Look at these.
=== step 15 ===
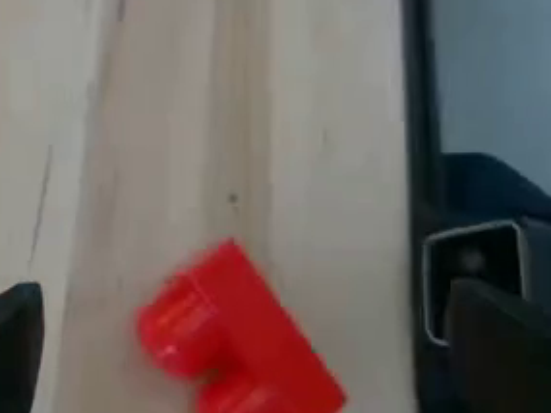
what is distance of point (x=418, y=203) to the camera I'd estimate 27.7 centimeters.
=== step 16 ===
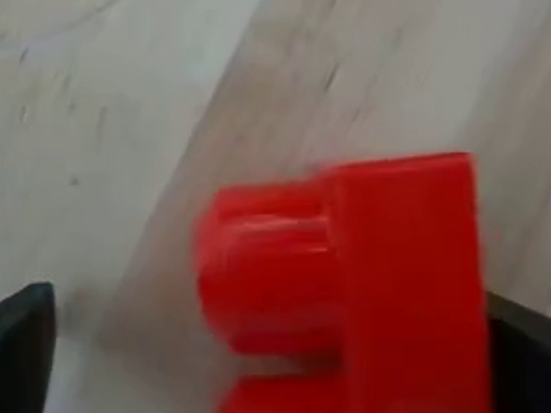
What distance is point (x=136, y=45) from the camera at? Roughly 10.9 centimeters from the viewpoint.
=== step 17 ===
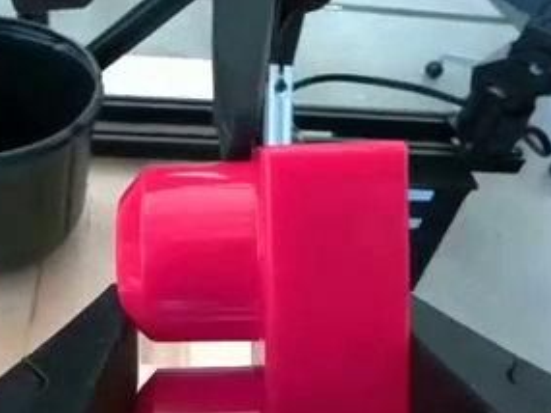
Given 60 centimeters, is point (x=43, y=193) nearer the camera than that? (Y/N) Y
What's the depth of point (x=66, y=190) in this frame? Close to 40.4 centimeters.
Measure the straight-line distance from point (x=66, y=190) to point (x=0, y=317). That's roughly 10.4 centimeters.
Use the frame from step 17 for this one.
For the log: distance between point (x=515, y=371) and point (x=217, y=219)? ~4.0 centimeters
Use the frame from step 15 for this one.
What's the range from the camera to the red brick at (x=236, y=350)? About 18.7 centimeters.
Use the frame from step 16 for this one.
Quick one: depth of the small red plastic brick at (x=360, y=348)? 8.5 centimeters, roughly.
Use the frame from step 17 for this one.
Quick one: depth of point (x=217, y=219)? Roughly 8.5 centimeters.
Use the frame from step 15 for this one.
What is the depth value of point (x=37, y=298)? Its depth is about 9.9 centimeters.
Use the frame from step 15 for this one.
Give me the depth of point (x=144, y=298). Approximately 20.6 centimeters.
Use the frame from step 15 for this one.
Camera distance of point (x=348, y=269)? Approximately 25.3 centimeters.
